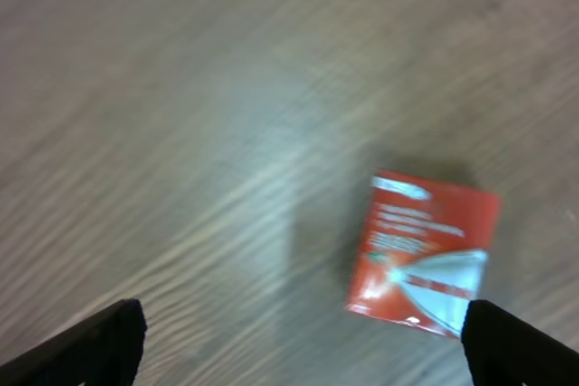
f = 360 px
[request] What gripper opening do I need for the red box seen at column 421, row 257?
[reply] Something like 70 millimetres.
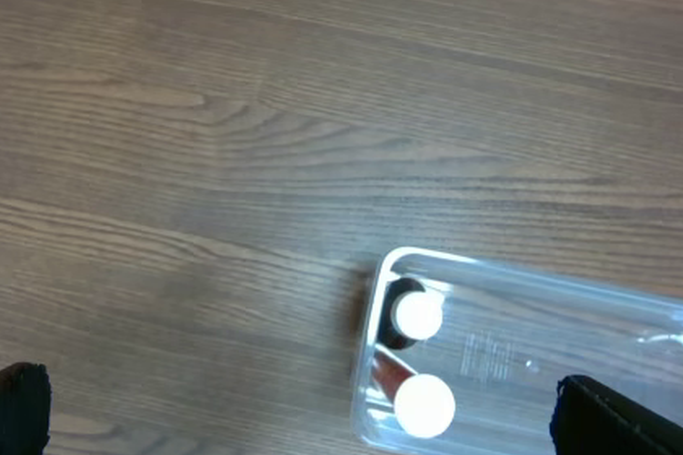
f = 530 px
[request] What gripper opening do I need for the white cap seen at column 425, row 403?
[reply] Something like 34 millimetres.
